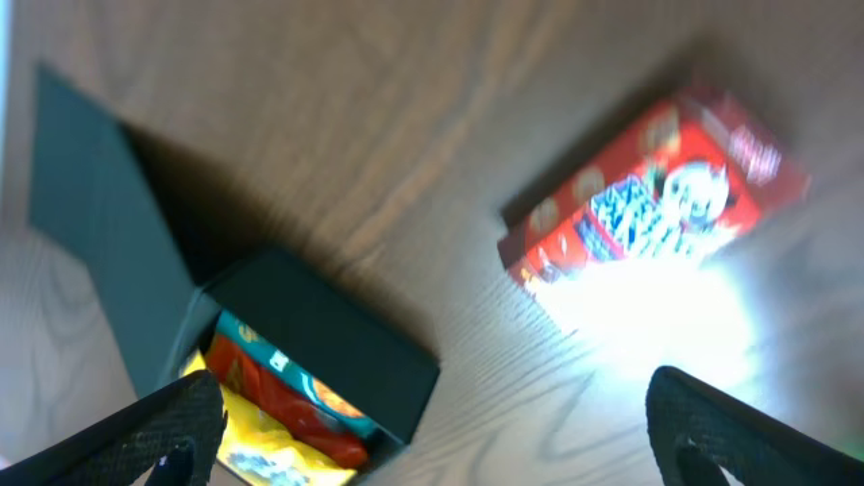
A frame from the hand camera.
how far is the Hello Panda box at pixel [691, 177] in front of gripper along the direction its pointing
13 centimetres more.
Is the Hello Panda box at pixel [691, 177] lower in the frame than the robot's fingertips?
No.
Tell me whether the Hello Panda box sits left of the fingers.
no
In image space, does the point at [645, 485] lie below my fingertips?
Yes.
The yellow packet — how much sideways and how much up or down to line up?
13 centimetres to the left and 24 centimetres down should do it.
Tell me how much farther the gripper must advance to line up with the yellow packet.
18 centimetres ahead.
